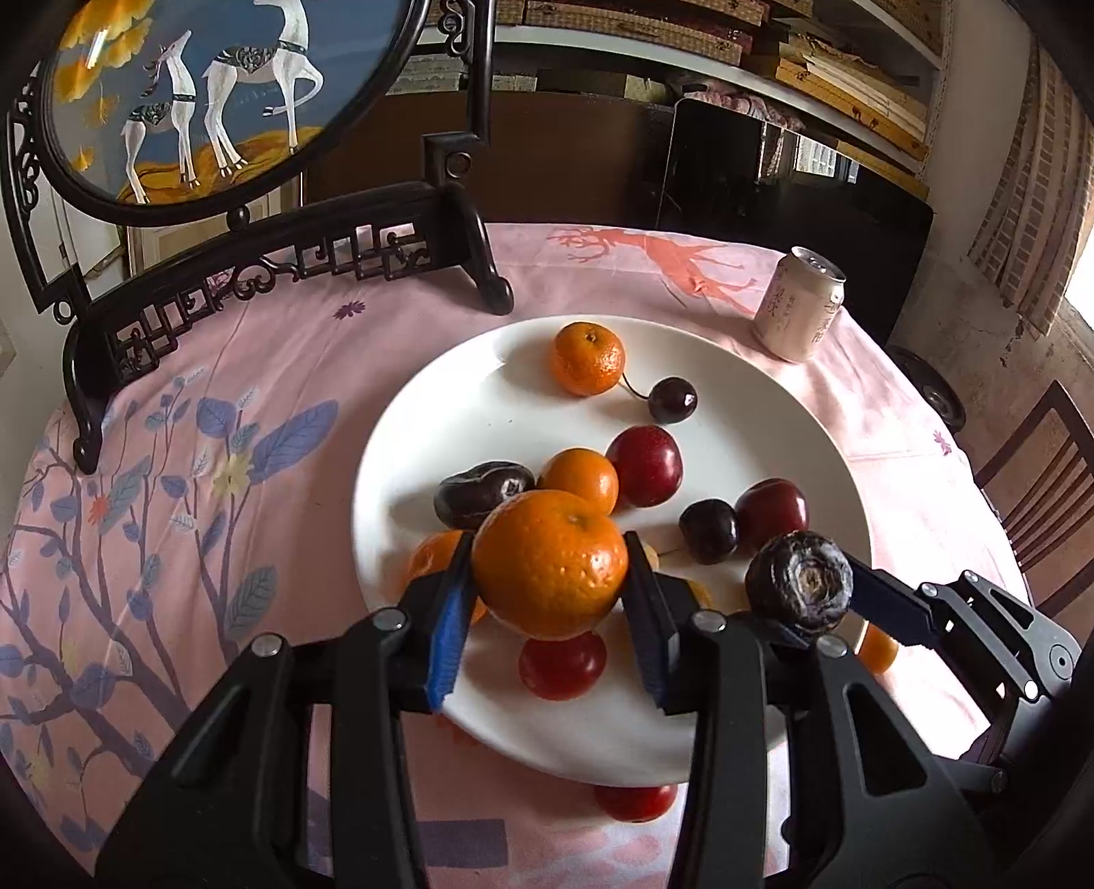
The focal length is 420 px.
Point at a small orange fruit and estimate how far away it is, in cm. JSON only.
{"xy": [548, 556], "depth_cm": 9.3}
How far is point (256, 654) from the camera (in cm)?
6.1
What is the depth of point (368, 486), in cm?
16.6
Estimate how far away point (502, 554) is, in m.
0.094
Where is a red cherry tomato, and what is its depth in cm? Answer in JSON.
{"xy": [556, 671], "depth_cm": 12.6}
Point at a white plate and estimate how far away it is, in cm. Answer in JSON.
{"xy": [487, 399], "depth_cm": 23.6}
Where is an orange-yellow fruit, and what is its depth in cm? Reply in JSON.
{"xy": [579, 470], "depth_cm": 16.7}
